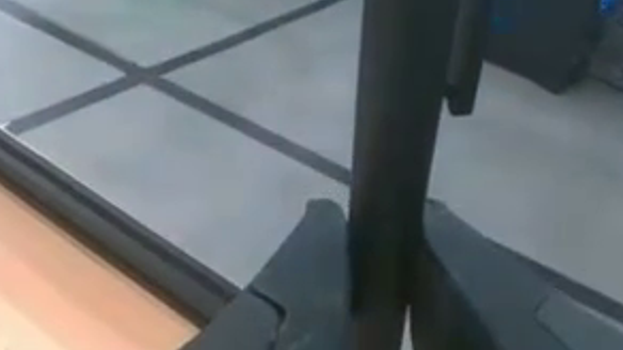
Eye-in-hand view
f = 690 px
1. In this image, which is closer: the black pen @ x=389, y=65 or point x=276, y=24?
The black pen @ x=389, y=65
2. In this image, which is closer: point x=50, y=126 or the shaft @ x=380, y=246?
The shaft @ x=380, y=246
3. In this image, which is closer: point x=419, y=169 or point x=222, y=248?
Point x=419, y=169
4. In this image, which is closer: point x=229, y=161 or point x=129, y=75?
Point x=229, y=161
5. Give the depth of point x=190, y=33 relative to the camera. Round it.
2.6 m
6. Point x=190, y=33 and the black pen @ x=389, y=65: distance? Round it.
2.6 m
